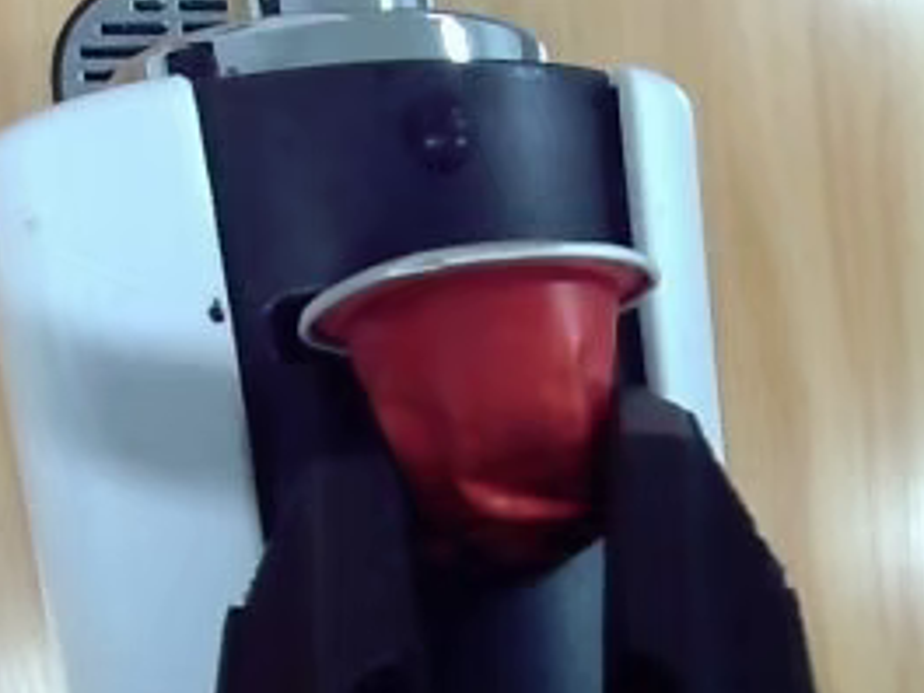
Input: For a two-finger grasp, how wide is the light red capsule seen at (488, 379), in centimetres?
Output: 3.4 centimetres
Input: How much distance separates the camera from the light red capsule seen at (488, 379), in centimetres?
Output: 10.1 centimetres
